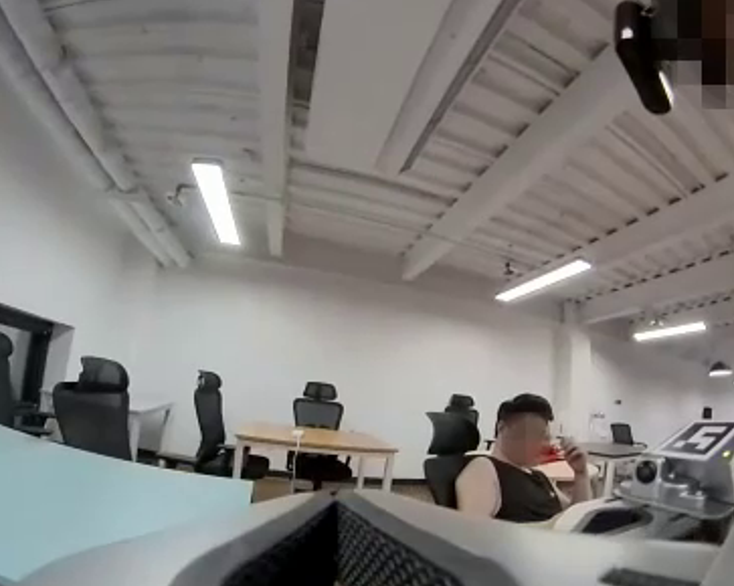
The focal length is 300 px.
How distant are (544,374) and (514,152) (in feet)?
11.24

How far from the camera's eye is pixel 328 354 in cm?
336.2

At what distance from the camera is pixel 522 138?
188.4cm

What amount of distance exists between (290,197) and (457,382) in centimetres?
292.2

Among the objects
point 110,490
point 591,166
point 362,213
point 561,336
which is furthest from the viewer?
point 561,336

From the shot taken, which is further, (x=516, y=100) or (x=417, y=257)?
(x=417, y=257)

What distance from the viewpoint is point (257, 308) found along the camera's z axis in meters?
3.31

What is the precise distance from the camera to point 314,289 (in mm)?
3546

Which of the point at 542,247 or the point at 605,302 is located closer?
the point at 542,247

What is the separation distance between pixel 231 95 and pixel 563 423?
529.8cm

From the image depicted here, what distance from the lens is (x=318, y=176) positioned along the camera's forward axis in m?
2.59

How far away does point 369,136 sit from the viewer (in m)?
1.76

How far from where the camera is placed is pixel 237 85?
1711 millimetres

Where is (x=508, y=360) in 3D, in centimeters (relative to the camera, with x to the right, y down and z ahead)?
(196.8, 89.1, 399.8)

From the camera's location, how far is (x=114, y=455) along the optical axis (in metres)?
1.00

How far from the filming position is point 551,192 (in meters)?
2.42

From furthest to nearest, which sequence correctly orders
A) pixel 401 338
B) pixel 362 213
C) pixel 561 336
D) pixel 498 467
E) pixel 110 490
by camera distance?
pixel 561 336, pixel 401 338, pixel 362 213, pixel 498 467, pixel 110 490

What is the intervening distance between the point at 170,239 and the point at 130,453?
2.22m

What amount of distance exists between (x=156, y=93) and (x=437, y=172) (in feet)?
7.11

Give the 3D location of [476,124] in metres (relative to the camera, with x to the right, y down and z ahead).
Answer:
(0.736, -1.133, 1.918)

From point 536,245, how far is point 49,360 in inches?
201.60

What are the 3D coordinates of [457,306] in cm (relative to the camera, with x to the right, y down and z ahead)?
(120.3, 15.9, 400.1)

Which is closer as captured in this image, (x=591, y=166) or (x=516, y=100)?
(x=516, y=100)
